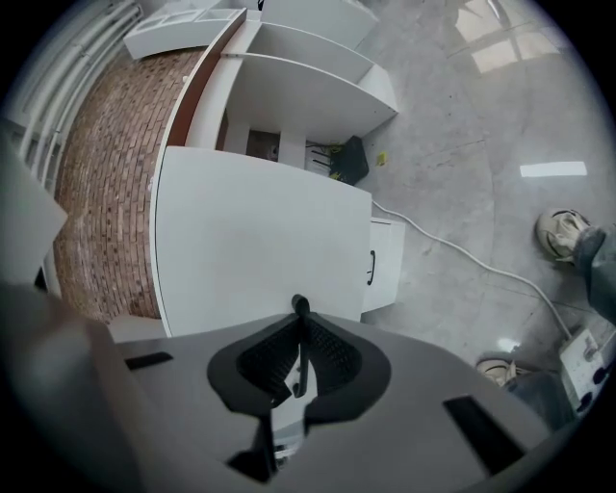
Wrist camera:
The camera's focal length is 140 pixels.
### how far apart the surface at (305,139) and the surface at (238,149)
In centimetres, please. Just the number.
38.9

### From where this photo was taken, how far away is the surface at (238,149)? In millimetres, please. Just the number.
660

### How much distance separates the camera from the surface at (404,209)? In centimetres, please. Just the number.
50.0

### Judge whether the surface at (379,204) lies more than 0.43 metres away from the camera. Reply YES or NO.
YES

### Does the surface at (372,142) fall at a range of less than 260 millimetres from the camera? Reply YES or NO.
NO

